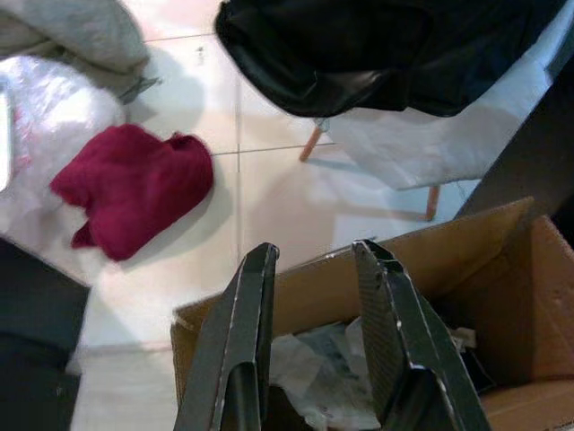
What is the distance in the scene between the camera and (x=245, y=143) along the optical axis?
1.04 metres

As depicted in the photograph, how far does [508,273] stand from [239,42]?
0.51 metres

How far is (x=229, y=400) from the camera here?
63mm

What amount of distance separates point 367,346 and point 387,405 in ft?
0.06

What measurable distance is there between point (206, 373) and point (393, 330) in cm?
3.8

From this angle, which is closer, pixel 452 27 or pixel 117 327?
pixel 452 27

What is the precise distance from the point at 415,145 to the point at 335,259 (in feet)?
1.15

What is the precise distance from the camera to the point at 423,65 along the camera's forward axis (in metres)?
0.46

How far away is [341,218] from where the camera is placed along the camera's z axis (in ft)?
3.01

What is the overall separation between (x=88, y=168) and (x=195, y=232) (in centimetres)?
27.8

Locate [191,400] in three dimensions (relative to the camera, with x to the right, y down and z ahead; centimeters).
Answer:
(-1.8, 3.2, 6.3)

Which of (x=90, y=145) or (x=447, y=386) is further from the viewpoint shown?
(x=90, y=145)

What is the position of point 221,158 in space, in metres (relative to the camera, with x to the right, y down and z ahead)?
(-0.198, -0.155, 1.020)

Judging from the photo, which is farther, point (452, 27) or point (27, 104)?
point (27, 104)

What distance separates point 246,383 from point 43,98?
3.198ft

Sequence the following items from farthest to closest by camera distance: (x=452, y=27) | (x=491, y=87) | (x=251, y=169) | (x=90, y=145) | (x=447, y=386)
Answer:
(x=251, y=169)
(x=90, y=145)
(x=491, y=87)
(x=452, y=27)
(x=447, y=386)

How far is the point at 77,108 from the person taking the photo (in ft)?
2.72

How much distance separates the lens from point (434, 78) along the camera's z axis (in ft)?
1.58

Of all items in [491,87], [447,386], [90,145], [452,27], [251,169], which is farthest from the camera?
[251,169]

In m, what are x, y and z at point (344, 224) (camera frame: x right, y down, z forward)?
(0.130, 0.026, 0.909)

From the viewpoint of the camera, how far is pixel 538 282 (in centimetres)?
44.2

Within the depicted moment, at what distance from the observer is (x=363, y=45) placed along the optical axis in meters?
0.47

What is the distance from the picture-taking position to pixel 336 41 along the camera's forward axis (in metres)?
0.49
